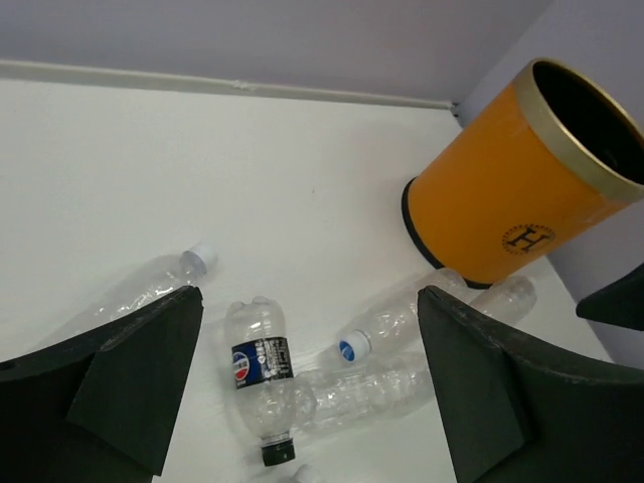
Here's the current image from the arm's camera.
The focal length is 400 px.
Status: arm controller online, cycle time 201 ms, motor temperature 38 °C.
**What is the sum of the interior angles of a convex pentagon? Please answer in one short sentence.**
The interior angles of a convex pentagon sum to 540 degrees.

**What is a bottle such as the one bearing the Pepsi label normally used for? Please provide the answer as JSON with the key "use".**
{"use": "holding a beverage"}

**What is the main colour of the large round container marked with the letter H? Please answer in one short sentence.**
The container is mainly orange.

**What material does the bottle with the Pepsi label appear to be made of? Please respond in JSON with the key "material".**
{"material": "plastic"}

**Would the hand remain short of the white-capped bottle at (152,287) following a 30 centimetres forward move along its axis? Return a boolean.**
false

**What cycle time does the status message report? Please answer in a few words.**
201 ms

